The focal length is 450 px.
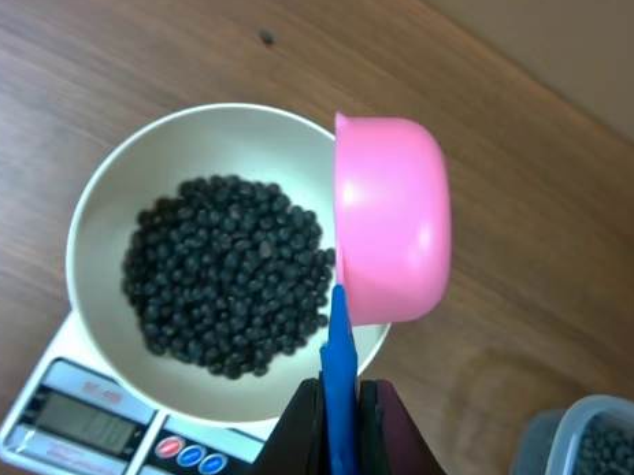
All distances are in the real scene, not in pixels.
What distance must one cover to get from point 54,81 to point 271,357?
0.249 meters

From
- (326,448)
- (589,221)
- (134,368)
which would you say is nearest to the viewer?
(326,448)

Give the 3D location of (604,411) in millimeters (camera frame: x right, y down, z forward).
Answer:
(209, 126, 305)

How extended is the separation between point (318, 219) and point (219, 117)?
0.313ft

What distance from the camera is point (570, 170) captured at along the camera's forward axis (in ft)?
1.421

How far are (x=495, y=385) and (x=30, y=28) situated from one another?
44.9cm

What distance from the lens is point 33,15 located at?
0.334 metres

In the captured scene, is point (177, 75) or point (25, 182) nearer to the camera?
point (25, 182)

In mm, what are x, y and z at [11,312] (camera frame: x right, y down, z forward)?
(-191, 47, 291)

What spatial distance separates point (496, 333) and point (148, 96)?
34.0 centimetres

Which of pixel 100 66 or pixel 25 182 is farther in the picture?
pixel 100 66

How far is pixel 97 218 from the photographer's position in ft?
0.756

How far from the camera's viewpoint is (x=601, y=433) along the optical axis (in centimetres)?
32.4

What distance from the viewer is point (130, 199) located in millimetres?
254

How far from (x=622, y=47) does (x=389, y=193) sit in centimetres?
39.3

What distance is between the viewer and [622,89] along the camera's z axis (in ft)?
1.380

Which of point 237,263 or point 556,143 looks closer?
point 237,263

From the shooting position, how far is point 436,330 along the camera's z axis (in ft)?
1.178

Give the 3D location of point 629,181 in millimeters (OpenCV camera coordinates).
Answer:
(336, -60, 451)

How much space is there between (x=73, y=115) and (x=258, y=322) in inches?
7.94

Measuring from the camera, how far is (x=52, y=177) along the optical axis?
314 mm

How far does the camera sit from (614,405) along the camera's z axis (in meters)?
0.303

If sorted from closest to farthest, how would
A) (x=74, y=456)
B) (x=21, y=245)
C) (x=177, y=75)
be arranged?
(x=74, y=456)
(x=21, y=245)
(x=177, y=75)
